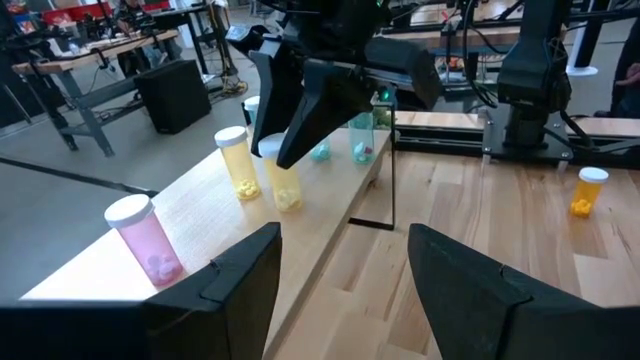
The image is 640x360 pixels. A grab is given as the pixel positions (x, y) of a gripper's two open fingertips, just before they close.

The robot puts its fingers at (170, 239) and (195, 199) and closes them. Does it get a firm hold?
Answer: No

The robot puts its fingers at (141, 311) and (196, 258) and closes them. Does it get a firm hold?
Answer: No

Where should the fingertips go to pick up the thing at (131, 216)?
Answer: [[110, 263], [183, 223]]

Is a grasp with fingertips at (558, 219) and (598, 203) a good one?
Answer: No

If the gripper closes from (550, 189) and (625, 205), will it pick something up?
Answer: Yes

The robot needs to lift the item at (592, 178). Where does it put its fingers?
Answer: [[564, 188], [611, 199]]

